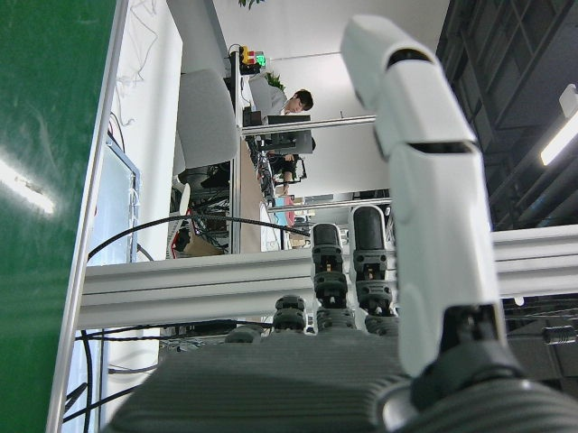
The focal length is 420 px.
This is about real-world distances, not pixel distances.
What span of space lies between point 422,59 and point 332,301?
0.136 metres

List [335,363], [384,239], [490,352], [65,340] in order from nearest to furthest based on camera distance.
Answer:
[490,352]
[335,363]
[384,239]
[65,340]

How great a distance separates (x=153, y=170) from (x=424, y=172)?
46.20 inches

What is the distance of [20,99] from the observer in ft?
0.851

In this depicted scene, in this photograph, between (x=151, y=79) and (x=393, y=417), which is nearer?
(x=393, y=417)

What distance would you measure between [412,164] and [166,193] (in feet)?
4.089

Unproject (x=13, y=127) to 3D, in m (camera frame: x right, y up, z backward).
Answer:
(-0.167, 0.056, -0.252)

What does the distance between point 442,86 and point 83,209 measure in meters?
0.305

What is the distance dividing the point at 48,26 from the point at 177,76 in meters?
1.266

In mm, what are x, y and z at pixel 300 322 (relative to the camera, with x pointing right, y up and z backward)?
(5, -46, -189)

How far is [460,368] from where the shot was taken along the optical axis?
0.063 m

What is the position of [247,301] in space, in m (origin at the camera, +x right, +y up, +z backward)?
(-0.039, -0.074, -0.377)

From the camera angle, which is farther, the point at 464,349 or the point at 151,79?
the point at 151,79

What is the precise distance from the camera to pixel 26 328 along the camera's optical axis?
24.7 cm

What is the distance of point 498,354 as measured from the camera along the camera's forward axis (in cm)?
6.2

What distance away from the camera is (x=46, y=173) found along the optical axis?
0.279m

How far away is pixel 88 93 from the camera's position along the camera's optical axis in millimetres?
343

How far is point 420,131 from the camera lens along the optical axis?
2.96 inches

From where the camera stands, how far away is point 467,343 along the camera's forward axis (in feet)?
0.211

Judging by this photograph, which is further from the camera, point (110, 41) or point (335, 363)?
point (110, 41)

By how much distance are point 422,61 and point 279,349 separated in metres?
0.067

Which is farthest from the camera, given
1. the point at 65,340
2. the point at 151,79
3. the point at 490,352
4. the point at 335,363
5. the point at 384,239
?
the point at 151,79

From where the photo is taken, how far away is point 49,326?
0.267 metres
